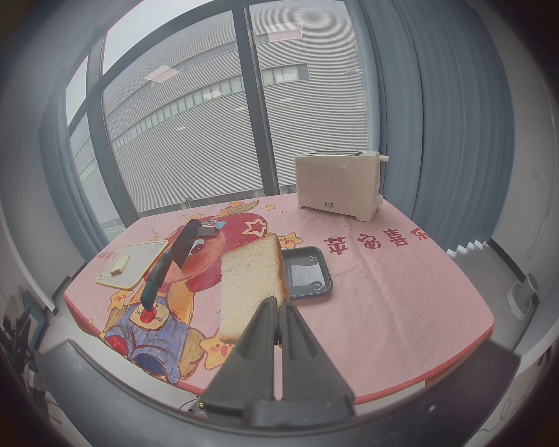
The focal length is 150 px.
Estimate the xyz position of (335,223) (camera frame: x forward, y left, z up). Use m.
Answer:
(0.365, -0.139, 0.002)

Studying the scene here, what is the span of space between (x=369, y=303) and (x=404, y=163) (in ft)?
2.333

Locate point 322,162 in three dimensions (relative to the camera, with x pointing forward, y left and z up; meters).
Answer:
(0.350, -0.104, 0.153)

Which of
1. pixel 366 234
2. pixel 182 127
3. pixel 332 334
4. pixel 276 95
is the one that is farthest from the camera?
pixel 182 127

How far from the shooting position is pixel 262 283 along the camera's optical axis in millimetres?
97

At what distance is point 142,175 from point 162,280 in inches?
55.34

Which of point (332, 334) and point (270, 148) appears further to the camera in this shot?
point (270, 148)

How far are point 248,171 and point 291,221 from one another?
74.9 centimetres

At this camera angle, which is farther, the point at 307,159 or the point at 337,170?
the point at 307,159

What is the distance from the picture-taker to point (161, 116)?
2.609 feet

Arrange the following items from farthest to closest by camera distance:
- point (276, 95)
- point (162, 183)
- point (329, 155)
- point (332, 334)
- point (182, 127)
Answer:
point (162, 183) > point (182, 127) > point (276, 95) > point (329, 155) > point (332, 334)

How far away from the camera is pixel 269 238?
0.400 feet

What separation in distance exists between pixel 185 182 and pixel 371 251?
1.283 meters

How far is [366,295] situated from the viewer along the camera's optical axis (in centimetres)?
19.1

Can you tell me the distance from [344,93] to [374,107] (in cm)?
27.5

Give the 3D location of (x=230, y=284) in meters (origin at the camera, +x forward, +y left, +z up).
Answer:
(0.107, 0.037, -0.045)

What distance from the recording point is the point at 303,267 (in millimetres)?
258

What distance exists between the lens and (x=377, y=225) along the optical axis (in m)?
0.331

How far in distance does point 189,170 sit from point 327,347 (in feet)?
4.188

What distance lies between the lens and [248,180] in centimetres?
104.3

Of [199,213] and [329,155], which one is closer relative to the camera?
[329,155]

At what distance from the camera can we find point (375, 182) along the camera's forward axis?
30.4 centimetres

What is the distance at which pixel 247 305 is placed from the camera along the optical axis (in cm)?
9.0
